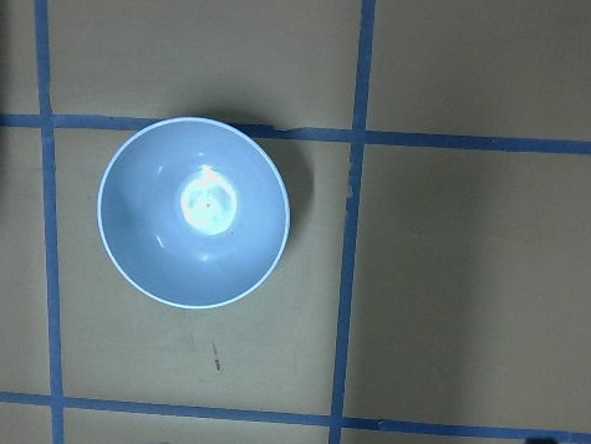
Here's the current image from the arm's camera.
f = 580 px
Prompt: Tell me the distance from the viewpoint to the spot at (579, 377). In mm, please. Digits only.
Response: 463

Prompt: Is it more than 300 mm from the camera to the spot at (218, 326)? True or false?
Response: True.

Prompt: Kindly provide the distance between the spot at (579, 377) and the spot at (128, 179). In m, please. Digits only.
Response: 0.387

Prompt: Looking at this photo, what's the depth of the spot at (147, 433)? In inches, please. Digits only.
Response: 19.4

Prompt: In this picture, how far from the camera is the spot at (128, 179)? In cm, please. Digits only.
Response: 41.9

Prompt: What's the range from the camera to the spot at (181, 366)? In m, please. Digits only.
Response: 0.482

